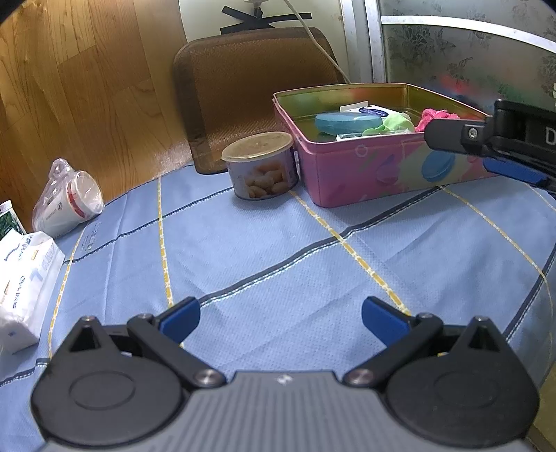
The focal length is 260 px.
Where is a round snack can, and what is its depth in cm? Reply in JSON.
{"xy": [261, 162], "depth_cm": 25.8}
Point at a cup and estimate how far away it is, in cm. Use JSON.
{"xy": [78, 201], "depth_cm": 32.3}
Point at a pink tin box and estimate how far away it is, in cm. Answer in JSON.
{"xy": [340, 173], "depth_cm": 22.8}
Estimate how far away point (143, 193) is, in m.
0.38
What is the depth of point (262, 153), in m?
0.26
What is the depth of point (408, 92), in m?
0.44
